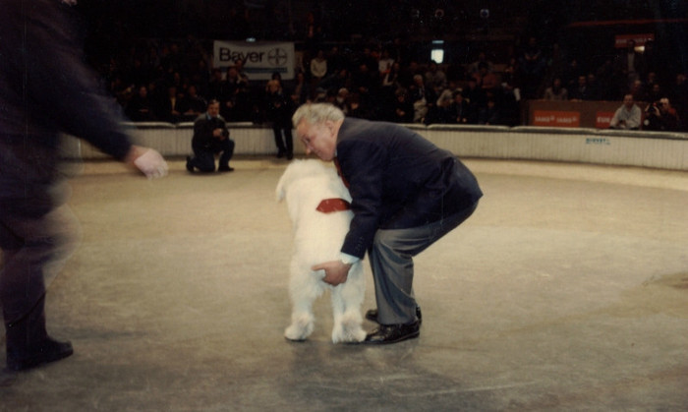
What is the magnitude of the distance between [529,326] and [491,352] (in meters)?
0.63

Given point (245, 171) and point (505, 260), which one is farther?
point (245, 171)

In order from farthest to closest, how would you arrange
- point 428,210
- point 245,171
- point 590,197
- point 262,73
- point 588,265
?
point 262,73 → point 245,171 → point 590,197 → point 588,265 → point 428,210

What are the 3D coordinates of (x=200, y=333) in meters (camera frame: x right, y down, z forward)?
(-0.98, 0.87, 5.33)

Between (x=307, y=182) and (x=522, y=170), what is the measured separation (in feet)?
31.1

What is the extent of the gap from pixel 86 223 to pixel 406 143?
5468 millimetres

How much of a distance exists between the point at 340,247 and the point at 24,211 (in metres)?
1.81

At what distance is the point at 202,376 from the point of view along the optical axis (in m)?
4.55

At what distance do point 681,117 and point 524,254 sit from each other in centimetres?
1107

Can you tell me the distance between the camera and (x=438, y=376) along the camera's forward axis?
4.56 m

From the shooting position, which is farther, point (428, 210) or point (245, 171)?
point (245, 171)

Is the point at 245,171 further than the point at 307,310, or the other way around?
the point at 245,171

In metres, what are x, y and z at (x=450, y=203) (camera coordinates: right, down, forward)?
(0.69, -0.02, 5.05)

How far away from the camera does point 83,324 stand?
5.52m

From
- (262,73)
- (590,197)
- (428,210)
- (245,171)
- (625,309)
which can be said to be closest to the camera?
(428,210)

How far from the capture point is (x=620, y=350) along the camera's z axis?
4977mm

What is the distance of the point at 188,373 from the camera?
4.59 m

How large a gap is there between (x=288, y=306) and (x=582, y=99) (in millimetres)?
13342

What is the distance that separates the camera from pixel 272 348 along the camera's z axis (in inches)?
198

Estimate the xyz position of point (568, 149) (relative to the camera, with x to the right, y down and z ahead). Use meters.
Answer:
(4.25, -1.06, 14.76)

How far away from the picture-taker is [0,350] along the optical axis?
5000 mm

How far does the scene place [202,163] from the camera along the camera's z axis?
1357 cm

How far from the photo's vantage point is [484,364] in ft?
15.6
